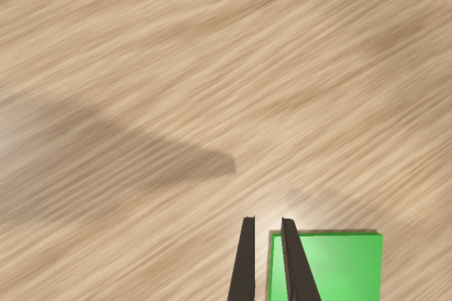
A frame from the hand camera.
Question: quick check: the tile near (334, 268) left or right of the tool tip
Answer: right

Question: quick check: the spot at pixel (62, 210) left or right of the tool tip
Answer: left

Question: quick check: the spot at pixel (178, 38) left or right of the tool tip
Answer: left

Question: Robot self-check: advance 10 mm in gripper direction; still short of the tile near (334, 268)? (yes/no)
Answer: yes

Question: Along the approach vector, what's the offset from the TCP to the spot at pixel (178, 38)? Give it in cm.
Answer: 7 cm

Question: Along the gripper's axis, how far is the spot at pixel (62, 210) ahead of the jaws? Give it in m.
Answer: 0.02 m

